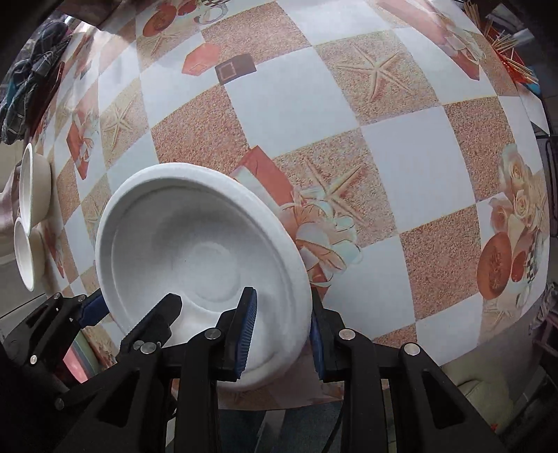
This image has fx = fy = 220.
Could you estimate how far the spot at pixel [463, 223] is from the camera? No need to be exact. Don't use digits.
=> Ten centimetres
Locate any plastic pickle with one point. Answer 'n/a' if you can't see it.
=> n/a
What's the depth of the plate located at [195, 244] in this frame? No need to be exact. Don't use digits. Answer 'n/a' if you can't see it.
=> Thirteen centimetres
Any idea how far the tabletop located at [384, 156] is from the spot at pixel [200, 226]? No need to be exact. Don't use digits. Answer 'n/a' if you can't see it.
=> Twelve centimetres
